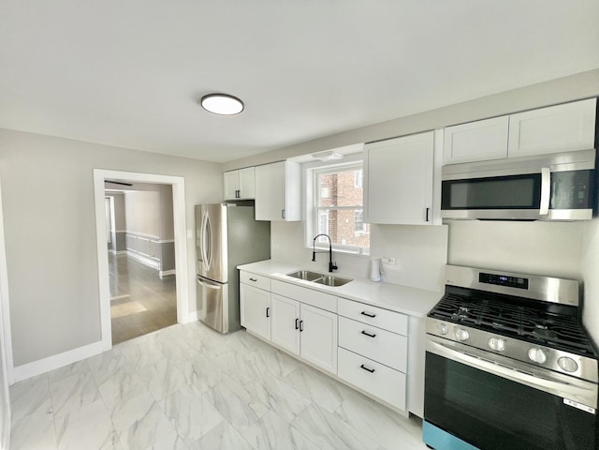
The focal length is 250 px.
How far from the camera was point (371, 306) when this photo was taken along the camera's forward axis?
80.7 inches

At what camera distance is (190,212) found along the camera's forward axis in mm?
3701

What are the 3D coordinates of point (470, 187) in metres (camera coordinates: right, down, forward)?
(1.20, -0.26, 1.73)

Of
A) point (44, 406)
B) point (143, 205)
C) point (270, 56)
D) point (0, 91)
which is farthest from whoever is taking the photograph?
point (143, 205)

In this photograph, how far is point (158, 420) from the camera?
6.40ft

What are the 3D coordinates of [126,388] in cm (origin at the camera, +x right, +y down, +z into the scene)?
(-161, 153, 231)

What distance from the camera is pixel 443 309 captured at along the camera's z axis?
175 centimetres

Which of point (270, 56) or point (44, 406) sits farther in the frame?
point (44, 406)

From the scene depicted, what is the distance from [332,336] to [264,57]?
224 cm

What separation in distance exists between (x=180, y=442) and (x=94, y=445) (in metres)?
0.59

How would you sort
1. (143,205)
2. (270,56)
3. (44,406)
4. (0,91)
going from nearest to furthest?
(270,56) → (0,91) → (44,406) → (143,205)

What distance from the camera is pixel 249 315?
3223 millimetres

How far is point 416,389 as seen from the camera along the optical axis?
1852 mm

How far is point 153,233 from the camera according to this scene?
7.10m

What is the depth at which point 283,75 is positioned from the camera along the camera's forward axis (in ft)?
4.92

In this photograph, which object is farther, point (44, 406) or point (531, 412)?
point (44, 406)

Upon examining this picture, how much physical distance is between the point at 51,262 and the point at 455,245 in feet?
13.1

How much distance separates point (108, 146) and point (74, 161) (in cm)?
39

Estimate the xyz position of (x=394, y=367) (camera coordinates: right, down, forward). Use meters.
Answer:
(0.74, 1.11, 1.93)

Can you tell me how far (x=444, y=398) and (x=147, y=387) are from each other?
2.51 metres

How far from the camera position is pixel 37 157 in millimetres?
2529

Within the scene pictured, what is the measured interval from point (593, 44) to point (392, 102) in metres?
0.99

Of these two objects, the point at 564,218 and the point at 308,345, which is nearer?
the point at 564,218
